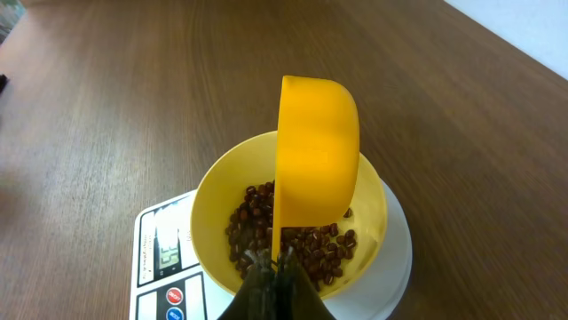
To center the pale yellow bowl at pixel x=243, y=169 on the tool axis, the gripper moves 1.1 inches left and 1.0 inches down.
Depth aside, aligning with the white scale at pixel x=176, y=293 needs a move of 3.1 inches left and 4.3 inches down.
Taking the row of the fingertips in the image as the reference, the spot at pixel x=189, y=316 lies below it.
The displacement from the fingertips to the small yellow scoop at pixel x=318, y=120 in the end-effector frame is 0.5 inches right, 1.6 inches up and 1.0 inches forward.
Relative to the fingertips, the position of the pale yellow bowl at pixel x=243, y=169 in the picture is higher.
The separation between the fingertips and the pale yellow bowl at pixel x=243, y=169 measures 5.0 inches.
